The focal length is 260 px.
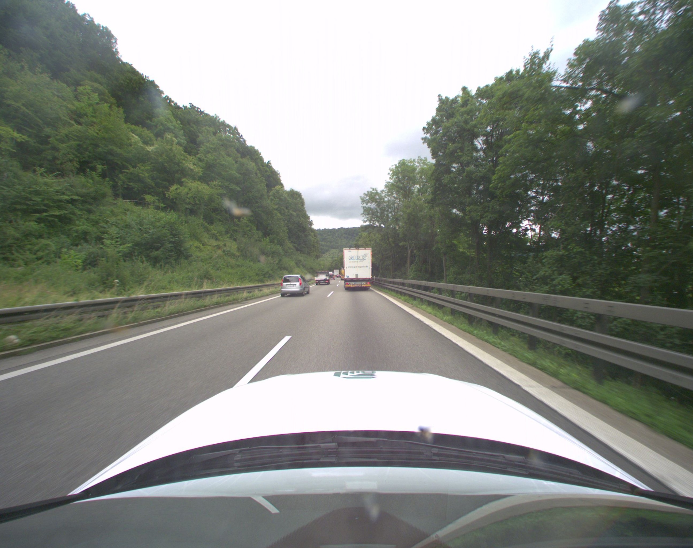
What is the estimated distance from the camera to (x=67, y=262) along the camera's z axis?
16.0 meters

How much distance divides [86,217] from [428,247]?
33.1 m

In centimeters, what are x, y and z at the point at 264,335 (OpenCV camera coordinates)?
(-214, 153, 638)

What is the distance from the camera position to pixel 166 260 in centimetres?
2436

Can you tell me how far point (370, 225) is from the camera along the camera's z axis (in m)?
44.6

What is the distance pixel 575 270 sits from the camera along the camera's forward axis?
894cm

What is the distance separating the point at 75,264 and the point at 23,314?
14.8m

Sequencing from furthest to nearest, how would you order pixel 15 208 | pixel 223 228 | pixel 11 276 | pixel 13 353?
1. pixel 223 228
2. pixel 15 208
3. pixel 11 276
4. pixel 13 353

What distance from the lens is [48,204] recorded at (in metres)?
20.8

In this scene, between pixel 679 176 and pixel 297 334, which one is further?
pixel 679 176

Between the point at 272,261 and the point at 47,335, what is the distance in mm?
33746

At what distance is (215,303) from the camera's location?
41.6 ft

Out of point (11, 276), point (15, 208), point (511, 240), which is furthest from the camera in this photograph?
point (15, 208)

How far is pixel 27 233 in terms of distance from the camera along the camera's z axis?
17.8 meters

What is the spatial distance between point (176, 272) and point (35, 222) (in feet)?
28.4

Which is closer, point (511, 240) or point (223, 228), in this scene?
point (511, 240)

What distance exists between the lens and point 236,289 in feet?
53.3

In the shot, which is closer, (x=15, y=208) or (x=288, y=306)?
(x=288, y=306)

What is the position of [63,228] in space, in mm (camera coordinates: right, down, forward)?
(-24395, -3709, 21979)

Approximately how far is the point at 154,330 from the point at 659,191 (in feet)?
50.1

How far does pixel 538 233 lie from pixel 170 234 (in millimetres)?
29849

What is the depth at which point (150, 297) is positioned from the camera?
933 centimetres

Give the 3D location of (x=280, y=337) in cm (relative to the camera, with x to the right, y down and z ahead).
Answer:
(-171, 154, 623)
